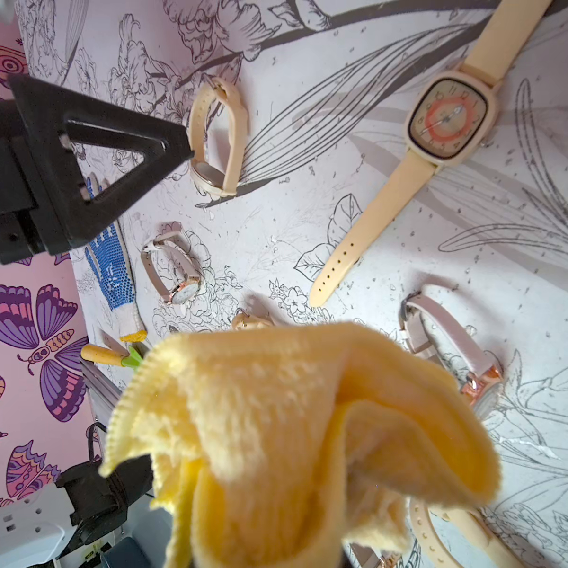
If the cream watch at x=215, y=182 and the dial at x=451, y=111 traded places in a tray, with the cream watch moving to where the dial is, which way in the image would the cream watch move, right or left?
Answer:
right
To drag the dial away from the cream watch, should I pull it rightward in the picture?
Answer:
yes
